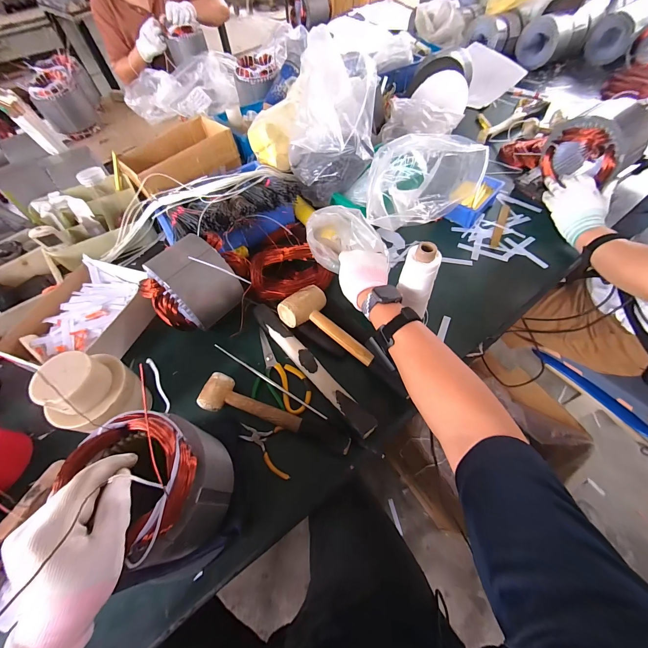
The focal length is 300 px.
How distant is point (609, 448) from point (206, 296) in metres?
1.525

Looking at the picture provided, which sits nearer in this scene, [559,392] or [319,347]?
[319,347]

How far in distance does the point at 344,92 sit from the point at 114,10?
1.484 metres

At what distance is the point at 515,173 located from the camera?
0.813 meters

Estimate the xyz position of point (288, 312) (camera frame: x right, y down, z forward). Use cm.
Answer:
(-6.7, -2.1, 55.2)

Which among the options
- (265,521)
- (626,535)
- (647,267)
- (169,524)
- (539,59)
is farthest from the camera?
(539,59)

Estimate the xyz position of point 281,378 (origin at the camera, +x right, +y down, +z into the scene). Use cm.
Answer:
(-7.7, 9.8, 53.7)

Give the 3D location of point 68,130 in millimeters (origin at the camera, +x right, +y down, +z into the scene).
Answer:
(-955, -721, 1108)

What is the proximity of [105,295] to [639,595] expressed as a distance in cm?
82.0

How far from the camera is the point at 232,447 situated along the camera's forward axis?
47.2 cm

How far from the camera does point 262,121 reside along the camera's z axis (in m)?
0.759

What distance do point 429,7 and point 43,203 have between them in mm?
1695

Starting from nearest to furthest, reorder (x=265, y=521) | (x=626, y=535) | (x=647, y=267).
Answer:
(x=265, y=521) < (x=647, y=267) < (x=626, y=535)

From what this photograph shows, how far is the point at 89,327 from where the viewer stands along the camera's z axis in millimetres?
586

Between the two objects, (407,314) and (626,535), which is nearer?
(407,314)

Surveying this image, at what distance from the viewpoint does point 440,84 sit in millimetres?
930

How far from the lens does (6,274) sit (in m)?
0.687

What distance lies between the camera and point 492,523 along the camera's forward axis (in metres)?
0.252

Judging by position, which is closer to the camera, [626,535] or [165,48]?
[626,535]

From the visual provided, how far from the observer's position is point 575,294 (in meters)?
0.821

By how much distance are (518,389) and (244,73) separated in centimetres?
133.3

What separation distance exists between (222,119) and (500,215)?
0.854m

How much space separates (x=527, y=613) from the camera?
0.201 m
